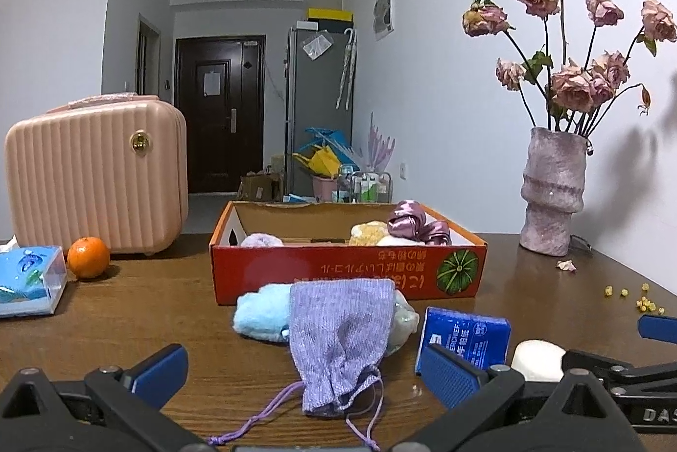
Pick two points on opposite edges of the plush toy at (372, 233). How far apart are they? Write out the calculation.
Real size ~ 5.2 cm
Opposite edges: (351, 233), (388, 233)
Size in pixels = 388 - 351 = 37 px
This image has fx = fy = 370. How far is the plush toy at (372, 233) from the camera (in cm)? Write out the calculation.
Distance from the camera = focal length * real size / size in pixels = 370 * 5.2 / 37 = 52.0 cm
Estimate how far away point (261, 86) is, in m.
4.366
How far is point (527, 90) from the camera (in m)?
0.869
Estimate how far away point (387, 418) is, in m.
0.247
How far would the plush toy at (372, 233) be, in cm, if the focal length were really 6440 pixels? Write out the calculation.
Distance from the camera = focal length * real size / size in pixels = 6440 * 5.2 / 37 = 905.1 cm
